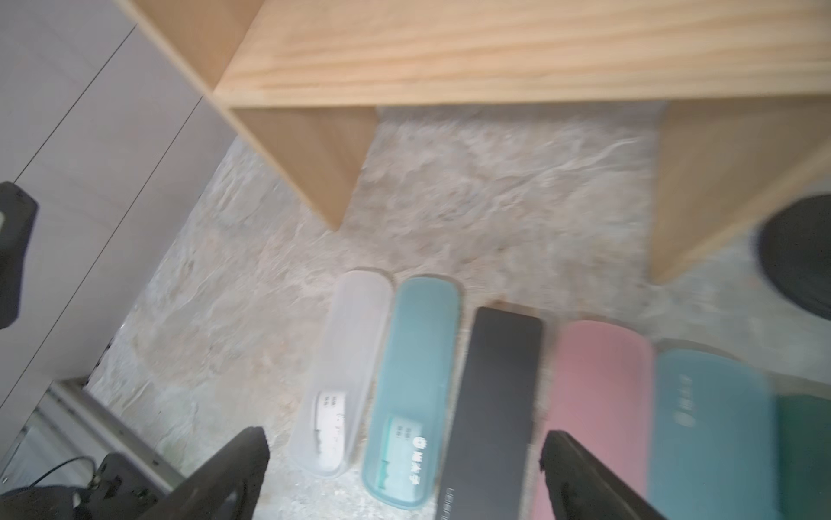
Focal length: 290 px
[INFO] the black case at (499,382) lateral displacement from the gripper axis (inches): 4 to the right
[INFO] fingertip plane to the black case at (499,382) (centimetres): 15
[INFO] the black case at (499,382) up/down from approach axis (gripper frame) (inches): 5 down
